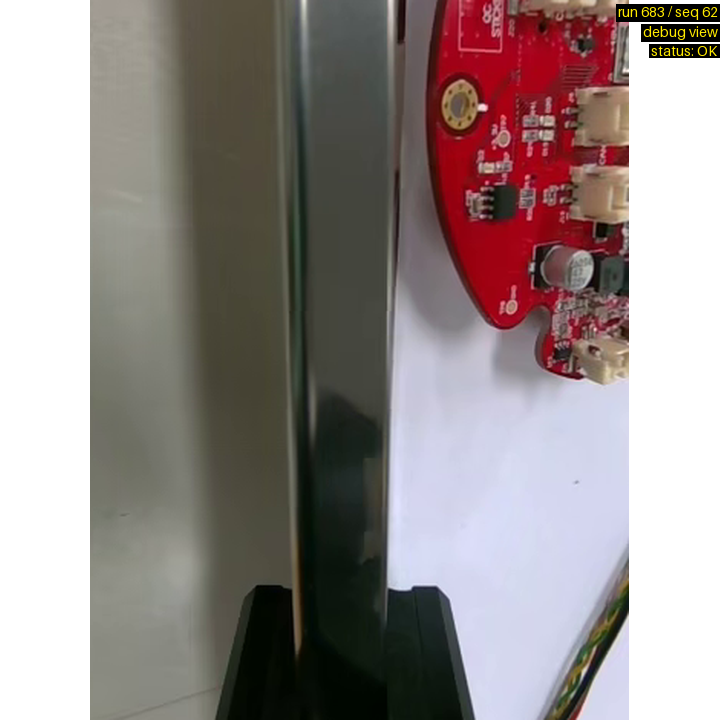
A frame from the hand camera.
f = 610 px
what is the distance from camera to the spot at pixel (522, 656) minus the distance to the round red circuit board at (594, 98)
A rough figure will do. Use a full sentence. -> The depth of the spot at pixel (522, 656) minus the depth of the round red circuit board at (594, 98) comes out to 0.06 m.
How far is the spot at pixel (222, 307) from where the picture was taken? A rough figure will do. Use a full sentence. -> The spot at pixel (222, 307) lies at roughly 0.10 m from the camera.
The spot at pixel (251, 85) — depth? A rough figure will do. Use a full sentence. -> Judging by eye, the spot at pixel (251, 85) is 0.09 m from the camera.
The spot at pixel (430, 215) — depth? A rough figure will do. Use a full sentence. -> From where the picture was taken, the spot at pixel (430, 215) is about 0.11 m away.
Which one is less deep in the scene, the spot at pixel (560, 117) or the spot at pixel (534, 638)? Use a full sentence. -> Of the spot at pixel (560, 117) and the spot at pixel (534, 638), the camera is closer to the spot at pixel (560, 117).
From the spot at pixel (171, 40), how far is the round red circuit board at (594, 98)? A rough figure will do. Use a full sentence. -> The spot at pixel (171, 40) and the round red circuit board at (594, 98) are 0.07 m apart.
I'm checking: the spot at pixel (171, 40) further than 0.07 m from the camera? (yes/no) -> Yes.
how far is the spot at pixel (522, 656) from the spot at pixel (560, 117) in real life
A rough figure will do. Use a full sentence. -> Taking depth into account, the spot at pixel (560, 117) and the spot at pixel (522, 656) are 0.14 m apart.
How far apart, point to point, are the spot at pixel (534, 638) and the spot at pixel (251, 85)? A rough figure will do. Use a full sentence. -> In the real scene, the spot at pixel (534, 638) and the spot at pixel (251, 85) are separated by 0.15 m, point to point.
